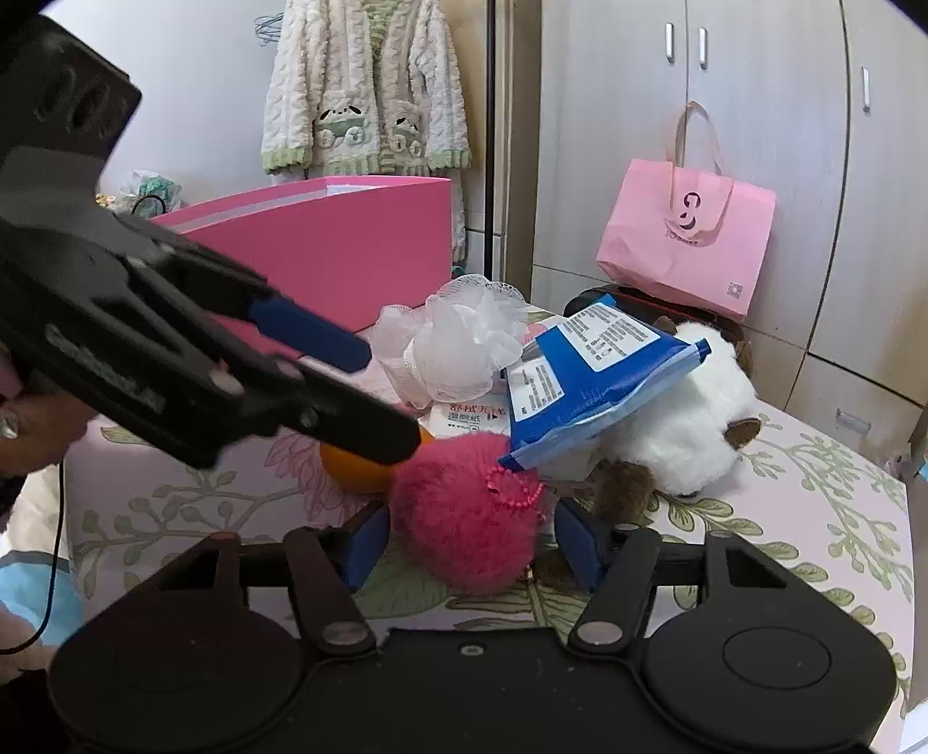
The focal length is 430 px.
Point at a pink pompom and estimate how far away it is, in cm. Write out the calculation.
Pixel: (468, 517)
Opposite edges: (413, 557), (519, 472)
Apparent size = sqrt((519 - 413)^2 + (557 - 472)^2) = 136 px
Physical size ≈ 4.8 cm
Distance from the camera = focal length * physical size / apparent size = 430 * 4.8 / 136 = 15.2 cm
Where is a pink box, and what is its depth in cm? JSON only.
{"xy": [349, 247], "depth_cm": 28.7}
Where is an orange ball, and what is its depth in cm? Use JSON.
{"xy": [352, 472], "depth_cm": 17.3}
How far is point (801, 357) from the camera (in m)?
0.715
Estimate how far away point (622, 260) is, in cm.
75.6
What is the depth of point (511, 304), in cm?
20.4
